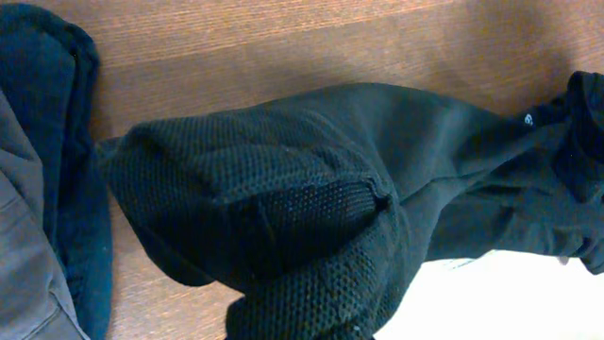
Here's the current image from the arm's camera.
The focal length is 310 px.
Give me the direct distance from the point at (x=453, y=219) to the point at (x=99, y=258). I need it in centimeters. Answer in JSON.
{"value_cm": 30.8}

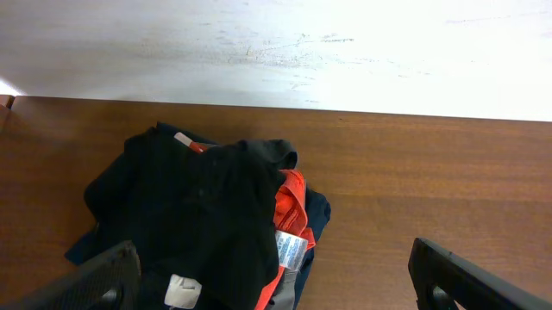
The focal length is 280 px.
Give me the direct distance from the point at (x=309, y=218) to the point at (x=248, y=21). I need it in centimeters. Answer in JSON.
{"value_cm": 26.1}

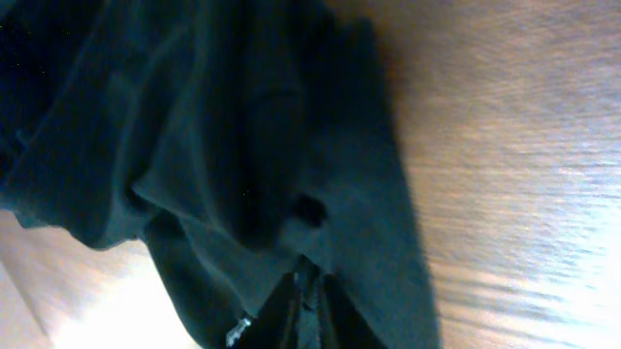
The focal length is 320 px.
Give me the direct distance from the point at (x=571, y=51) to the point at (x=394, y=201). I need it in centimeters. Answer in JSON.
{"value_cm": 7.1}

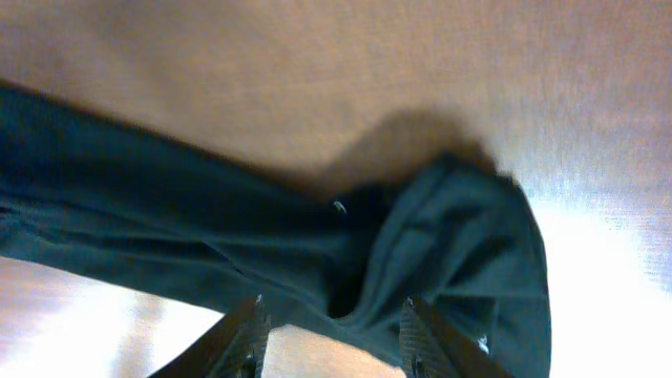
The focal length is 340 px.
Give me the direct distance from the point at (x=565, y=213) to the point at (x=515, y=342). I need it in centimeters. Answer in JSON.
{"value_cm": 10.9}

